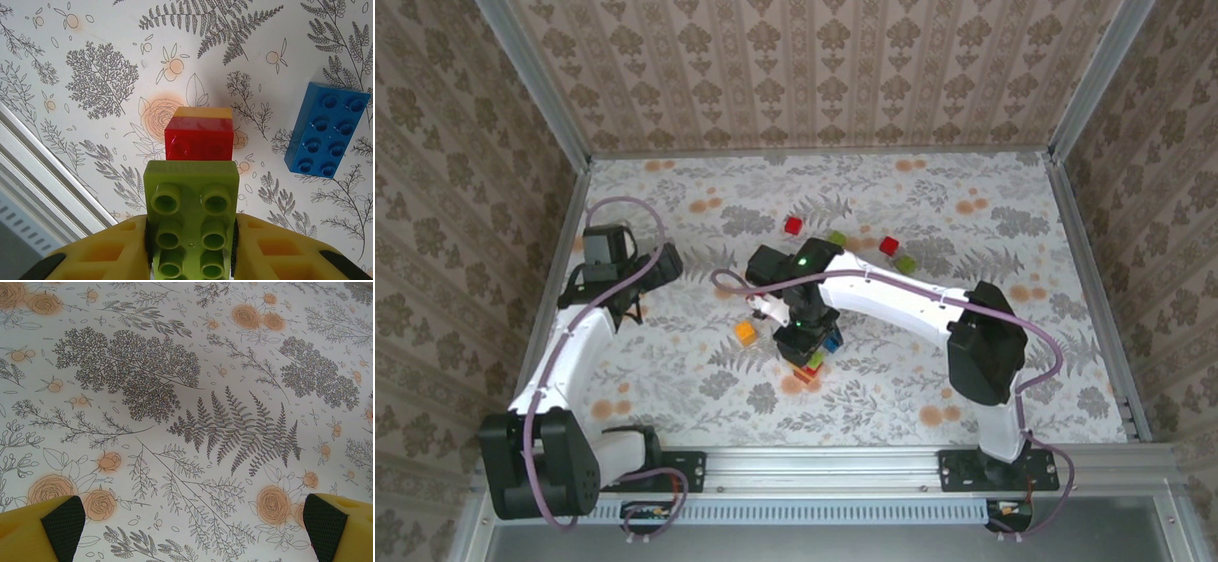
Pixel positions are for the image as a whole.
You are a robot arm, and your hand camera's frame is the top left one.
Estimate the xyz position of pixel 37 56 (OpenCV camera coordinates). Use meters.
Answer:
(-0.119, -0.065, 0.177)

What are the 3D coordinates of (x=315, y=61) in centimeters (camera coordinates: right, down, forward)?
(8.6, -5.3, 15.2)

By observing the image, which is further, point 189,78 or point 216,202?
point 189,78

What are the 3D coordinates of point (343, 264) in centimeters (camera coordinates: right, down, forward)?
(3.9, 3.1, 5.7)

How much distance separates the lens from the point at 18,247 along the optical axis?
0.926 ft

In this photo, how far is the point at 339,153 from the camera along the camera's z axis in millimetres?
154

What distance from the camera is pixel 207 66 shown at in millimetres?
163

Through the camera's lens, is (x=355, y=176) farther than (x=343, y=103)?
Yes

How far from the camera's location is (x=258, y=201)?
20.5 cm

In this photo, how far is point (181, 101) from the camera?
17.6 cm

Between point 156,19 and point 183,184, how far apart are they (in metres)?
0.127

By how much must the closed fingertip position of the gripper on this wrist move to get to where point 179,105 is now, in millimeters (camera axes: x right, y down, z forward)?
(-8, -62, 85)

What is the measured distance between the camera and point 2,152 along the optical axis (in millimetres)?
222

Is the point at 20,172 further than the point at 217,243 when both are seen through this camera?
Yes

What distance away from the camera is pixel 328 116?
0.484 feet

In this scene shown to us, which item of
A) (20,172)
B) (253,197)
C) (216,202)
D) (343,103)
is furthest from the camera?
(20,172)

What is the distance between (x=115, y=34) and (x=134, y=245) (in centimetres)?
14.8

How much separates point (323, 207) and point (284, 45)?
14.2 cm

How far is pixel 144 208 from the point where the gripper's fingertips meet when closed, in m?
0.145

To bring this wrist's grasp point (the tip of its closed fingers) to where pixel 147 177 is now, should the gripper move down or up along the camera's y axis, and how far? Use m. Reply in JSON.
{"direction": "up", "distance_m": 0.023}

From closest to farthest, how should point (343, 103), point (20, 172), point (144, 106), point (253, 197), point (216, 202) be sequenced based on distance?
point (216, 202)
point (343, 103)
point (144, 106)
point (253, 197)
point (20, 172)

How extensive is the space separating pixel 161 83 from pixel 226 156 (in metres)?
0.092

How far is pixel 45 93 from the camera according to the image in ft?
0.621

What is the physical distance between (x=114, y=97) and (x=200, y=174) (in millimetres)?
133

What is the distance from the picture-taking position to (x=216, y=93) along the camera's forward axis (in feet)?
0.559

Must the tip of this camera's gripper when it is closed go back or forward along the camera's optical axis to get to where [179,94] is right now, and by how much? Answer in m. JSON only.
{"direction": "forward", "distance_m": 0.081}

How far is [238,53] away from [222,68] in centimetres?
1.5
